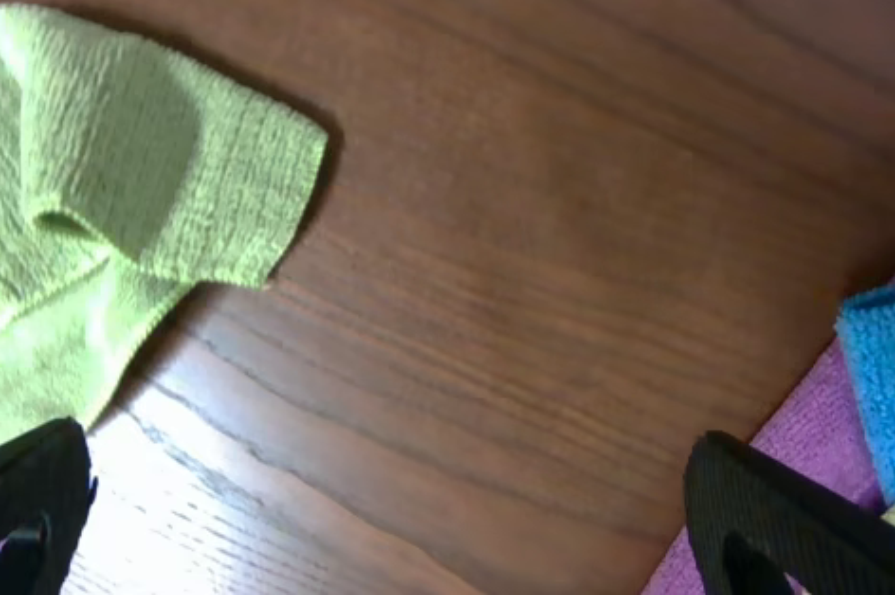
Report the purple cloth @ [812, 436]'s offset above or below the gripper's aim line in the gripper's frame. down by 2.6 inches
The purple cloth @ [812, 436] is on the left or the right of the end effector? right
